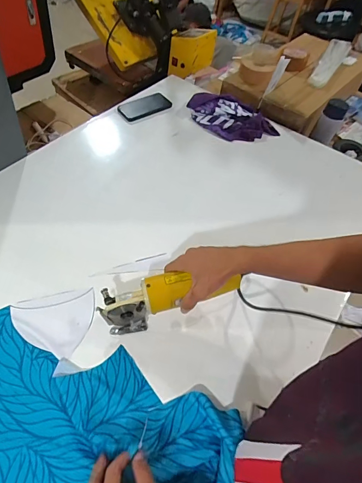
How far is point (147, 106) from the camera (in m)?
1.060
